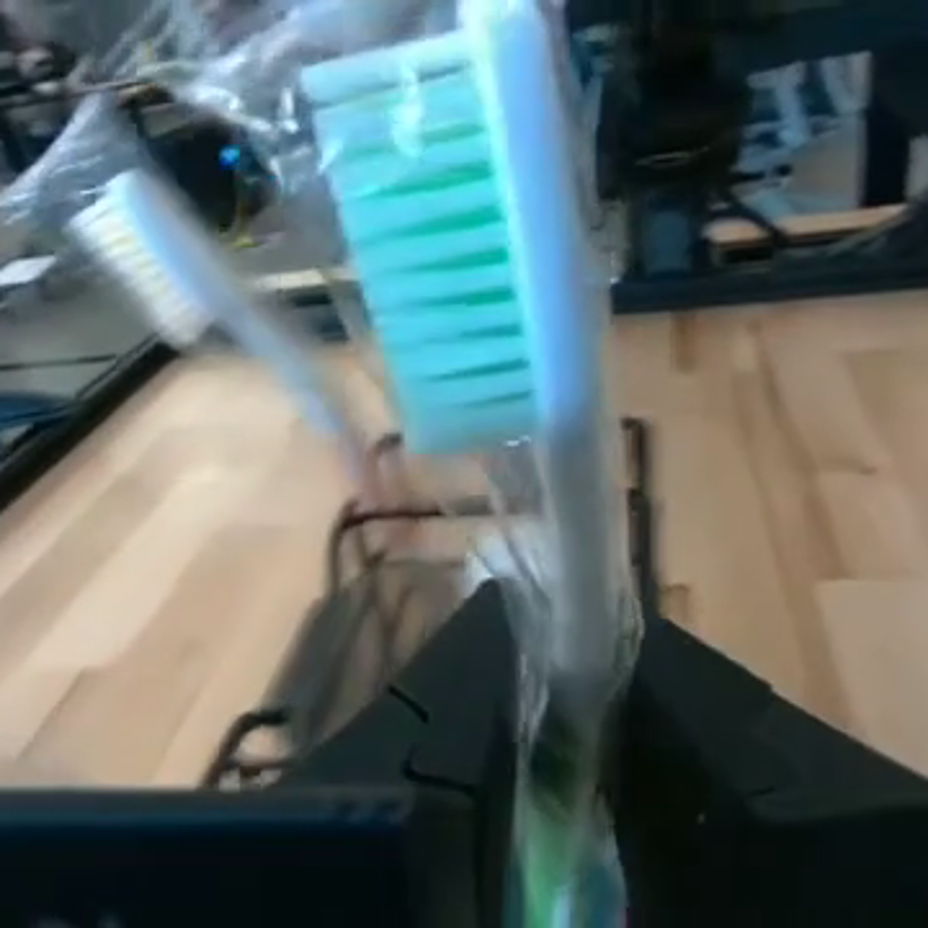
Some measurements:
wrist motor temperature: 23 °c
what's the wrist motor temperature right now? 23 °c
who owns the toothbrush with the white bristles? i can't tell who owns it from a photo.
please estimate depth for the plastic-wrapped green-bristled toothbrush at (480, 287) Approx. 0.078 m
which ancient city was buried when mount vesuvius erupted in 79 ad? pompeii (herculaneum was buried too)
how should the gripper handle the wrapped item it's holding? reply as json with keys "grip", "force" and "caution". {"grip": "hold it by the handle", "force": "gentle but firm", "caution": "the plastic wrap may slip, so move slowly and avoid squashing the bristles"}
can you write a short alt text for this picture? a black gripper holds a plastic-wrapped toothbrush above a wooden surface, with another toothbrush behind it.
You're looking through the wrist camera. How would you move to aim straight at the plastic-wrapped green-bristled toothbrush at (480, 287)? Left: 0.009 m / up: 0.045 m
